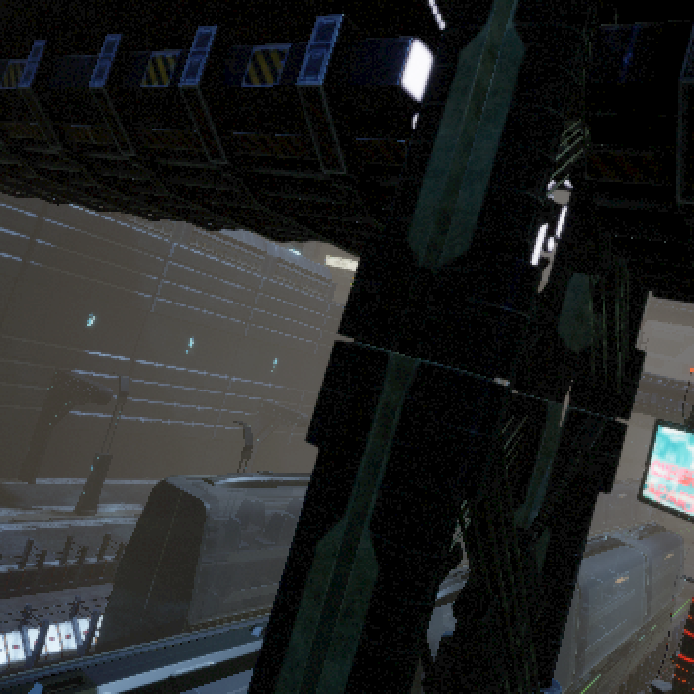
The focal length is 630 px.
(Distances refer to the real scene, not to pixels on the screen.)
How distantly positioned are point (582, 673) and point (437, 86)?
18.4 meters

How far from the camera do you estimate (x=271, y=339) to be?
3926 cm

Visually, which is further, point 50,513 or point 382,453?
point 50,513

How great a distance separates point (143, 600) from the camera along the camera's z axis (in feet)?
53.1

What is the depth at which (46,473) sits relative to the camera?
1241 inches

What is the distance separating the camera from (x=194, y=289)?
3468 cm

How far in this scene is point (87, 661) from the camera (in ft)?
56.7

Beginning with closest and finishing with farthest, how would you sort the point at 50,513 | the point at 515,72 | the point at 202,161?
1. the point at 515,72
2. the point at 202,161
3. the point at 50,513

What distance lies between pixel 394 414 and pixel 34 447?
30.0m

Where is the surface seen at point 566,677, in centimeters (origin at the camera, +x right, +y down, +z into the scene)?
(585, 866, 1625)

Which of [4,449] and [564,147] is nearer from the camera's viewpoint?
[564,147]

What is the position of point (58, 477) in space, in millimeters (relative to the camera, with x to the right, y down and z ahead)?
(-12724, 5838, 32069)

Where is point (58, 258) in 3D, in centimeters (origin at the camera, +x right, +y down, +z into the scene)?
(-1187, -390, 2941)

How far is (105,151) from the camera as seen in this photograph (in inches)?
278

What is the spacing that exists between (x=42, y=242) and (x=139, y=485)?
1248cm

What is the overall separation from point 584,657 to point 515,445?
619 inches

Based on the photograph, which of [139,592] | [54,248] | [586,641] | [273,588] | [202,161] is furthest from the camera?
[54,248]

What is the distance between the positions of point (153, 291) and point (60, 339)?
4587 millimetres

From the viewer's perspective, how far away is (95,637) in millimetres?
17685

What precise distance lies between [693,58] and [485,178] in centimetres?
120

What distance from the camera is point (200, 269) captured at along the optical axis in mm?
34681

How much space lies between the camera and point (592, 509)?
5.31m

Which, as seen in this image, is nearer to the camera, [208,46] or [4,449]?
[208,46]
